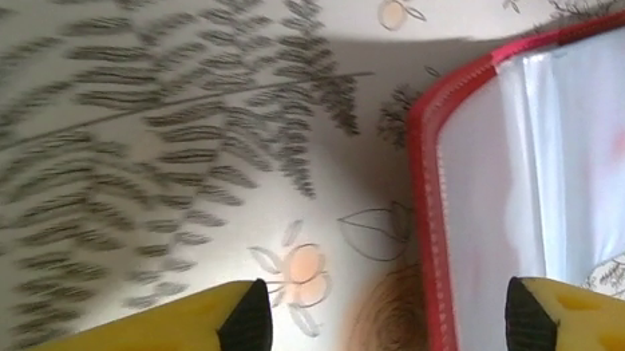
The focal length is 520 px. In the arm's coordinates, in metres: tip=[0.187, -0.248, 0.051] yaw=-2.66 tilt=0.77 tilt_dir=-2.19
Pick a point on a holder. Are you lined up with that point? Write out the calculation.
Holder: pixel (534, 190)
Spot straight below the gripper: (281, 241)
Gap right in the image ≈ 0.088 m
Gap up in the image ≈ -0.003 m
Image right, in the arm's axes = (cos(yaw), sin(yaw)) = (cos(-2.66), sin(-2.66)) = (-0.886, -0.463)
Image up, in the arm's axes = (-sin(yaw), cos(yaw)) = (0.463, -0.886)
Move = gap right × image right + gap up × image up = 0.088 × (-0.886, -0.463) + (-0.003) × (0.463, -0.886) = (-0.079, -0.038) m
Goal = tip + move = (0.187, -0.248) + (-0.079, -0.038) = (0.108, -0.286) m
Distance to move = √((-0.079)² + (-0.038)²) = 0.088 m
Lined up (within 0.02 m)? 0.088 ≥ 0.02, so no
